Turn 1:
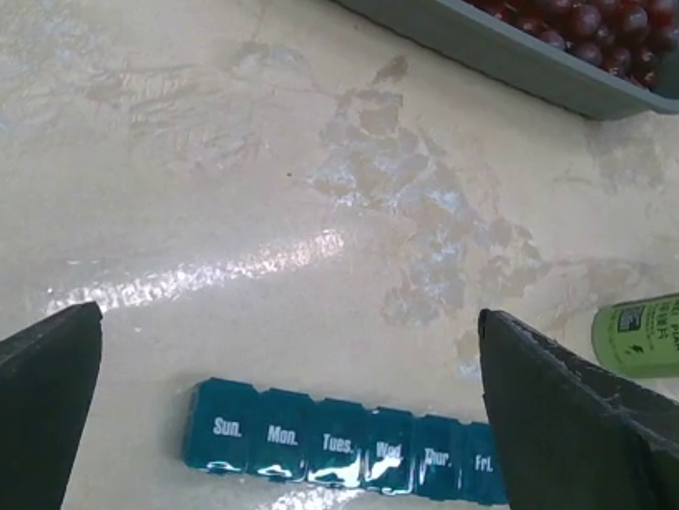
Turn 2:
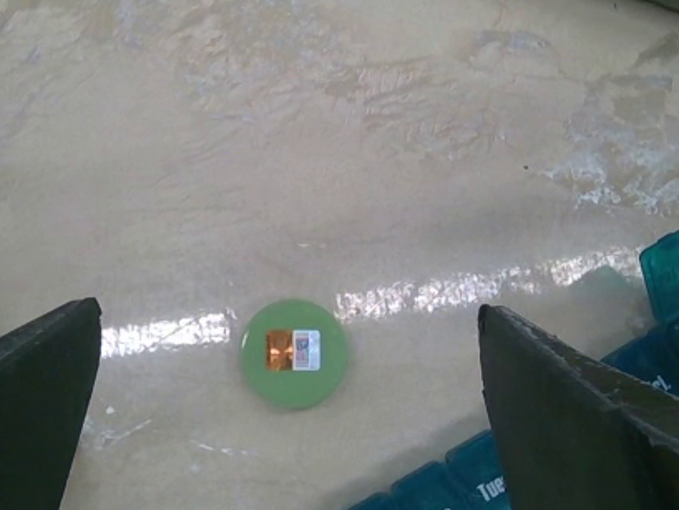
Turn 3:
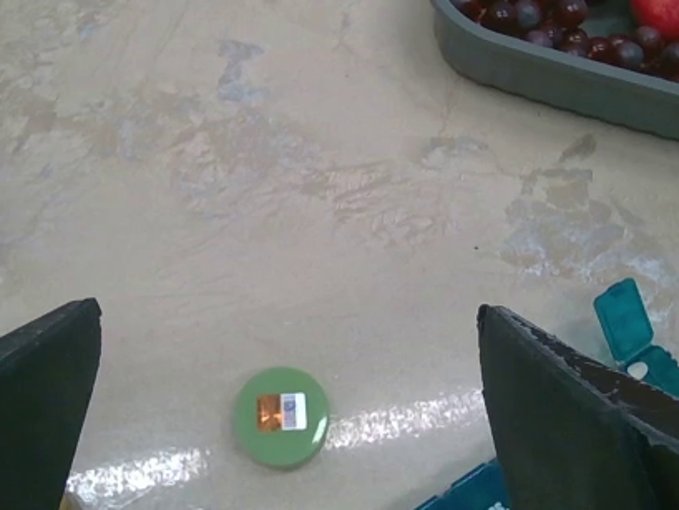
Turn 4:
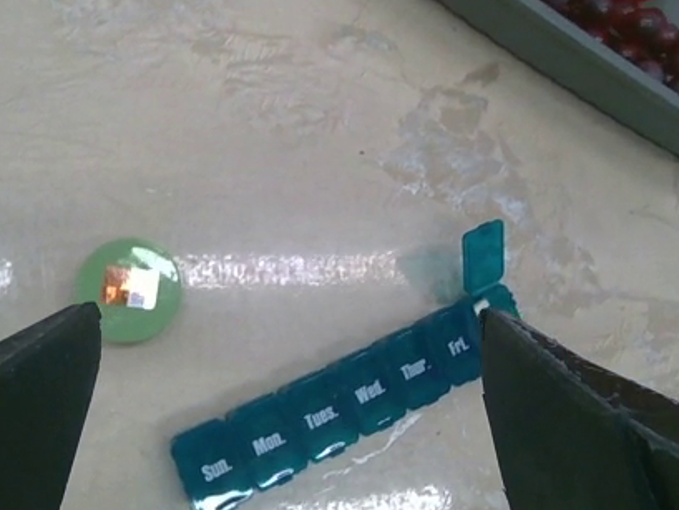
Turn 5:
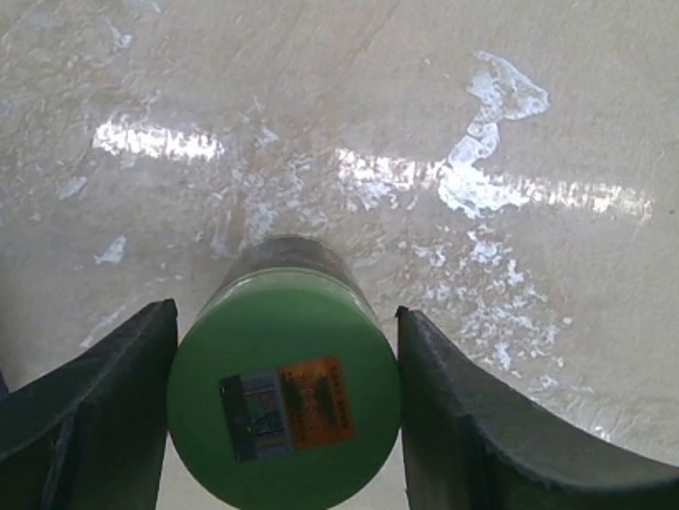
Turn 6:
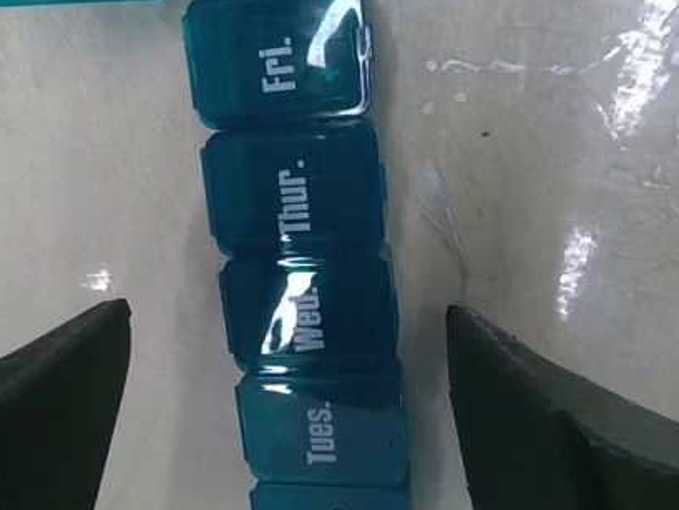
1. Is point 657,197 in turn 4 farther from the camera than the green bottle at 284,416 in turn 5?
Yes.
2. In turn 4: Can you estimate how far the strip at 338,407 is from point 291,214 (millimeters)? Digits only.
105
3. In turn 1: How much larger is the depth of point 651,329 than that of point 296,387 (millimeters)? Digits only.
54
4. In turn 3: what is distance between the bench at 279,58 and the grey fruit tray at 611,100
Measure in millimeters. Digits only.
221
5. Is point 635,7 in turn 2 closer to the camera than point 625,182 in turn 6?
No.
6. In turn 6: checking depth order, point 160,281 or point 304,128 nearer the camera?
point 304,128
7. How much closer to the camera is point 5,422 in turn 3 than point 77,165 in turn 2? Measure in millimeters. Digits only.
228
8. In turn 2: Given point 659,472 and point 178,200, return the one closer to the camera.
point 659,472
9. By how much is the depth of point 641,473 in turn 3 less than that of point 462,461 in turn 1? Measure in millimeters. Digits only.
261
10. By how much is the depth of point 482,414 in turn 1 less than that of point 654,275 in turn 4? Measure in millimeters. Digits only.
58
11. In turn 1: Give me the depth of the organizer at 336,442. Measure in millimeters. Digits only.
312
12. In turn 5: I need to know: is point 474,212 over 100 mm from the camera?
Yes.
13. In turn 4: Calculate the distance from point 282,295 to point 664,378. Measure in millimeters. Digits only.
260
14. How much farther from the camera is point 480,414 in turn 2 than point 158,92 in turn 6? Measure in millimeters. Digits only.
148
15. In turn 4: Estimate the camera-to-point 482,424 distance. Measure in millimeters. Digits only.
375
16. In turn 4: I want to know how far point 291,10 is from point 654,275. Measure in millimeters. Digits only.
294
